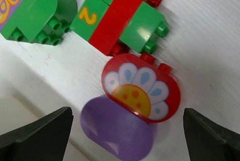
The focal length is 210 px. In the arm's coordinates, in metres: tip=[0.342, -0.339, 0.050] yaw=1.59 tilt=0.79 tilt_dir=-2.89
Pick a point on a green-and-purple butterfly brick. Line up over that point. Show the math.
Green-and-purple butterfly brick: at (26, 4)
Where the gripper would land: (129, 110)
Error right in the image ≈ -0.087 m
Error up in the image ≈ 0.083 m
Image right, in the arm's axes = (cos(yaw), sin(yaw)) = (cos(1.59), sin(1.59)) = (-0.019, 1.000)
Image up, in the arm's axes = (-sin(yaw), cos(yaw)) = (-1.000, -0.019)
Move = error right × image right + error up × image up = -0.087 × (-0.019, 1.000) + 0.083 × (-1.000, -0.019) = (-0.081, -0.089) m
New position = tip + move = (0.342, -0.339) + (-0.081, -0.089) = (0.261, -0.428) m
Distance to move = √((-0.081)² + (-0.089)²) = 0.120 m
Lined up before moving (within 0.02 m)? 0.120 ≥ 0.02, so no
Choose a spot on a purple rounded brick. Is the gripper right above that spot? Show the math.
Purple rounded brick: at (117, 127)
Where the gripper would land: (129, 110)
Error right in the image ≈ -0.010 m
Error up in the image ≈ -0.015 m
Image right, in the arm's axes = (cos(yaw), sin(yaw)) = (cos(1.59), sin(1.59)) = (-0.019, 1.000)
Image up, in the arm's axes = (-sin(yaw), cos(yaw)) = (-1.000, -0.019)
Move = error right × image right + error up × image up = -0.010 × (-0.019, 1.000) + (-0.015) × (-1.000, -0.019) = (0.015, -0.010) m
New position = tip + move = (0.342, -0.339) + (0.015, -0.010) = (0.357, -0.349) m
Distance to move = √(0.015² + (-0.010)²) = 0.018 m
Lined up (within 0.02 m)? 0.018 < 0.02, so yes
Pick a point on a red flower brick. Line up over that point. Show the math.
Red flower brick: at (140, 88)
Where the gripper would land: (129, 110)
Error right in the image ≈ 0.008 m
Error up in the image ≈ 0.016 m
Image right, in the arm's axes = (cos(yaw), sin(yaw)) = (cos(1.59), sin(1.59)) = (-0.019, 1.000)
Image up, in the arm's axes = (-sin(yaw), cos(yaw)) = (-1.000, -0.019)
Move = error right × image right + error up × image up = 0.008 × (-0.019, 1.000) + 0.016 × (-1.000, -0.019) = (-0.016, 0.008) m
New position = tip + move = (0.342, -0.339) + (-0.016, 0.008) = (0.326, -0.331) m
Distance to move = √((-0.016)² + 0.008²) = 0.018 m
Lined up before moving (within 0.02 m)? 0.018 < 0.02, so yes
